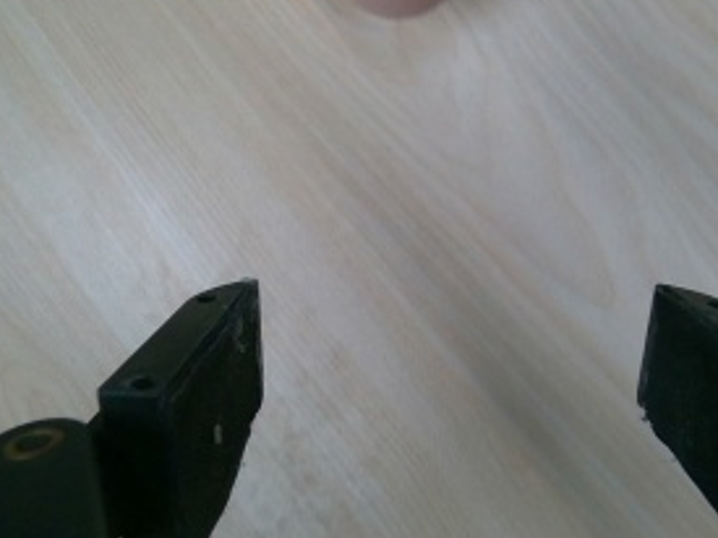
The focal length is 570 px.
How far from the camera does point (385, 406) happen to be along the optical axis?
0.176m

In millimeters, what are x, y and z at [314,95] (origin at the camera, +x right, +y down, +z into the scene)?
(-14, -57, 187)

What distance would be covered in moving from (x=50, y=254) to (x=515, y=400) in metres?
0.160

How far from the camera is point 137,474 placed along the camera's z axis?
0.221ft

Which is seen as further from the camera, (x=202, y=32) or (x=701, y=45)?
(x=202, y=32)

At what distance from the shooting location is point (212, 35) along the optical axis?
0.194m

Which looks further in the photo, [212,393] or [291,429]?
[291,429]

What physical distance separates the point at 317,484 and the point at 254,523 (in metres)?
0.024

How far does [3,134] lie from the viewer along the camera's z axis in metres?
0.204

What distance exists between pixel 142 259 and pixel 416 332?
0.094 meters

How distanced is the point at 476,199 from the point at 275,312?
0.073 meters

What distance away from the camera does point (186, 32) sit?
0.643 ft

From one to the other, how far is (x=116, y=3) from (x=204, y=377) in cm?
17.6

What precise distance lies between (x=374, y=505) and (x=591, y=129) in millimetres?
134

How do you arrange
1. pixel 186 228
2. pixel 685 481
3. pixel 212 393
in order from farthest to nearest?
pixel 186 228
pixel 685 481
pixel 212 393

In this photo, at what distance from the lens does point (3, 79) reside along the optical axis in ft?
0.674

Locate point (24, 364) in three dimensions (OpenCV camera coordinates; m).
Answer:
(-0.112, 0.032, 0.197)

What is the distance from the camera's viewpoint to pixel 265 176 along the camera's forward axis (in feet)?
0.616

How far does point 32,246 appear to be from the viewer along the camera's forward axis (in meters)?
0.199

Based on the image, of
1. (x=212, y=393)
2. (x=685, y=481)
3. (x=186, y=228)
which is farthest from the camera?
(x=186, y=228)

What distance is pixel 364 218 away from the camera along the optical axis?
181 millimetres

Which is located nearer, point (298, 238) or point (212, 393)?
point (212, 393)

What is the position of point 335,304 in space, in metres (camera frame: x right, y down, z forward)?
(-0.007, 0.011, 0.181)
